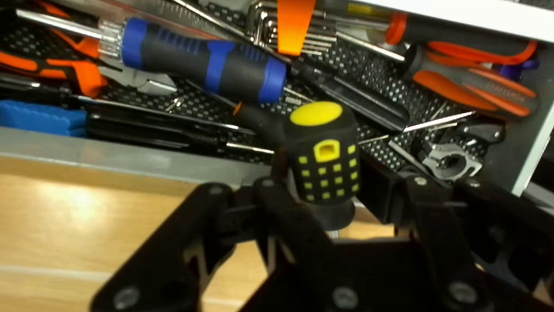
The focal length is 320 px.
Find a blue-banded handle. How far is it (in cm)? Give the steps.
Position in the image: (226, 65)
Edges: (122, 43), (284, 82)
Size in the image = sqrt((284 - 122)^2 + (82 - 43)^2) = 167 px
True size: about 11.2 cm
Depth = focal length * true size / size in the image = 320 * 11.2 / 167 = 21.5 cm
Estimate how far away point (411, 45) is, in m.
0.237
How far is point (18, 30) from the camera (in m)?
0.229
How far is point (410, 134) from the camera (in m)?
0.280
